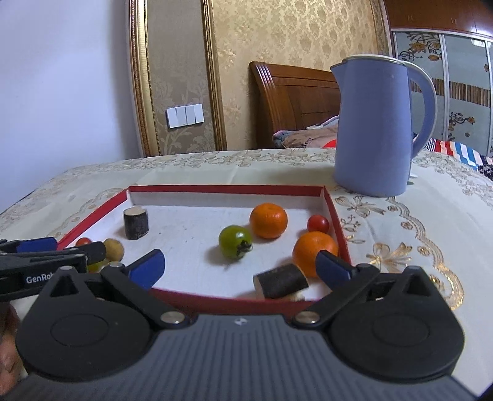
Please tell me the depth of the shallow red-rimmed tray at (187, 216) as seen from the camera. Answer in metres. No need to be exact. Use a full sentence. The shallow red-rimmed tray at (187, 216) has a depth from the camera of 0.32m.
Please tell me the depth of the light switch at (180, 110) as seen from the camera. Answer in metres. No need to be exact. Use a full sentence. The light switch at (180, 110) has a depth from the camera of 0.95m.
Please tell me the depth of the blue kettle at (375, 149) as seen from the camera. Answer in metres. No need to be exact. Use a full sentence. The blue kettle at (375, 149) has a depth from the camera of 0.31m.
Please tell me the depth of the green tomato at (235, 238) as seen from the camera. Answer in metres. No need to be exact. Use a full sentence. The green tomato at (235, 238) has a depth from the camera of 0.22m.
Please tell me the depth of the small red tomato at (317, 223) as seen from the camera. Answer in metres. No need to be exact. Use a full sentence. The small red tomato at (317, 223) has a depth from the camera of 0.24m.
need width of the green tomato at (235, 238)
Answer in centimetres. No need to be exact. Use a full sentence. The span of the green tomato at (235, 238) from edge to edge is 3cm.
